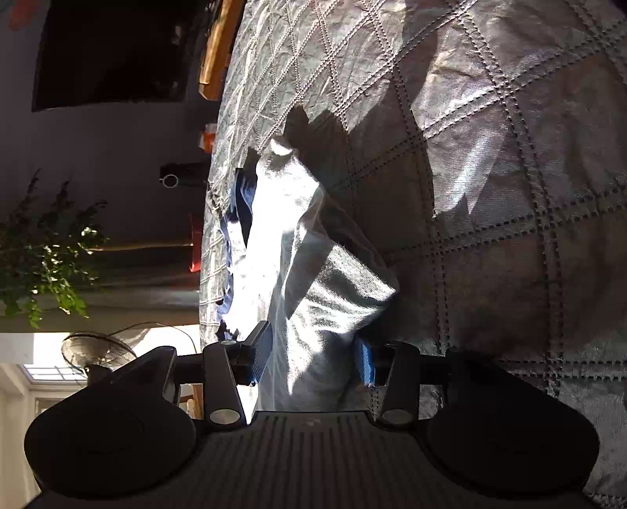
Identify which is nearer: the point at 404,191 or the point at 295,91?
the point at 404,191

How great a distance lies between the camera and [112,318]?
3.697 feet

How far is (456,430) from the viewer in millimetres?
47

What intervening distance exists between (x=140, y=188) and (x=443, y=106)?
1221mm

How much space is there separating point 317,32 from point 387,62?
98 mm

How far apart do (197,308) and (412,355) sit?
1.393m

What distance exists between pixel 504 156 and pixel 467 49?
4.8 centimetres

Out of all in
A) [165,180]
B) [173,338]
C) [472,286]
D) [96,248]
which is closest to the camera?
[472,286]

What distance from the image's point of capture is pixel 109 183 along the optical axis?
93.8 centimetres

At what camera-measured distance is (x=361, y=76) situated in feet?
0.449

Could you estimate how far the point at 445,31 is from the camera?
8.4 cm

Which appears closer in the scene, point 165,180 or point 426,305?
point 426,305

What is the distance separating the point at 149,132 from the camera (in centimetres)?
91.7

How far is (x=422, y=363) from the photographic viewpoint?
0.081m

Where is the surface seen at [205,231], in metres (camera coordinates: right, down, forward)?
(-0.220, -0.066, 0.572)

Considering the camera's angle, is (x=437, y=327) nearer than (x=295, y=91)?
Yes

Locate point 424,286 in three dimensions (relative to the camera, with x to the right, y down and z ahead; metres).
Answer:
(0.046, 0.009, 0.113)

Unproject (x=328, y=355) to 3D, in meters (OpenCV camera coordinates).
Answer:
(0.007, 0.041, 0.126)

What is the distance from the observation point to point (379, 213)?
13.5cm

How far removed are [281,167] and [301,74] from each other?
9.5 centimetres

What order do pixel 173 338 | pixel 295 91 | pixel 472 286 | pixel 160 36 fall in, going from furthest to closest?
pixel 173 338
pixel 160 36
pixel 295 91
pixel 472 286

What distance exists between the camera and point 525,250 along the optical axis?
2.90 inches

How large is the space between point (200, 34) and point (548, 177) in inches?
46.01
